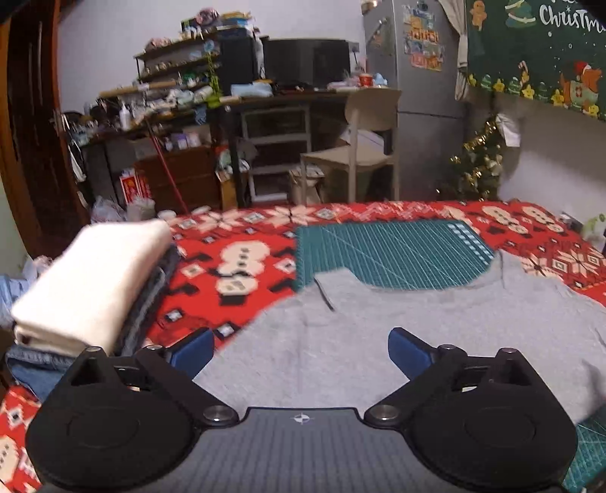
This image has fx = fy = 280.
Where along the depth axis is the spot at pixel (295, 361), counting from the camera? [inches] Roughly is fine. 9 inches
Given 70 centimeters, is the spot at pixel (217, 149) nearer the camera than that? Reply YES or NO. NO
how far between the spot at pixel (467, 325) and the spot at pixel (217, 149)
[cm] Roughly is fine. 177 centimeters
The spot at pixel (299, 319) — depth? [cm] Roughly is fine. 26 centimeters
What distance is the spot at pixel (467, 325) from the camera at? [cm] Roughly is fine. 23 centimeters
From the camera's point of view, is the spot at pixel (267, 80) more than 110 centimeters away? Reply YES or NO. YES
